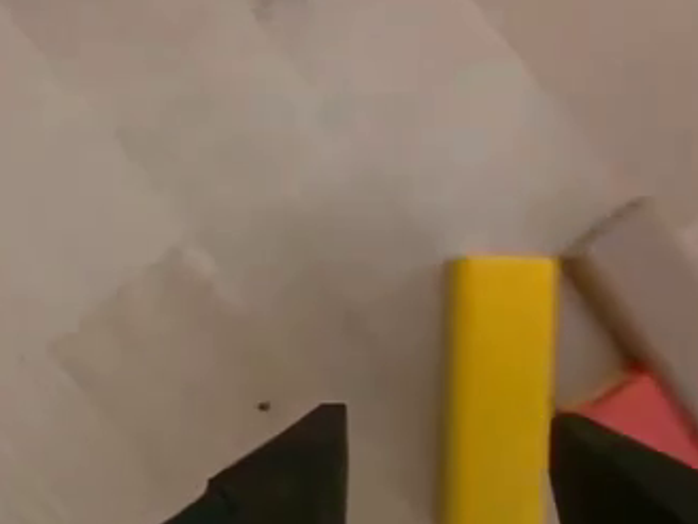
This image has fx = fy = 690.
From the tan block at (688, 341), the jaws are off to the left as seen in the photo.
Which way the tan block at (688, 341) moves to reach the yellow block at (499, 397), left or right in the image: left.
